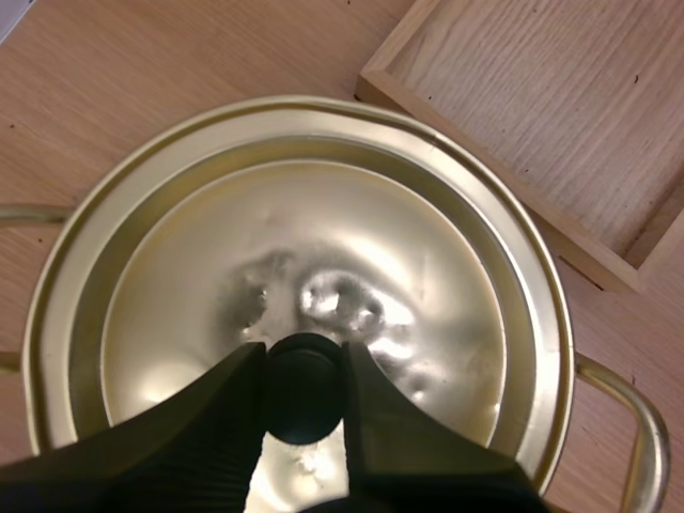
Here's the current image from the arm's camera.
The actual distance between the lid at pixel <321, 247> and the spot at <648, 437> is close to 11.0 cm.
The camera is separated from the spot at <419, 99> by 18.2 cm.
Comparing the spot at <522, 34> and the spot at <217, 329>, the smaller distance from the camera belongs to the spot at <217, 329>.
The estimated depth of the spot at <527, 433> from the camera is 13.3 cm.
Ranking the spot at <88, 155> and the lid at pixel <321, 247> by depth, the farther comes out as the spot at <88, 155>.
The spot at <648, 437> appears at a camera distance of 11.6 cm.
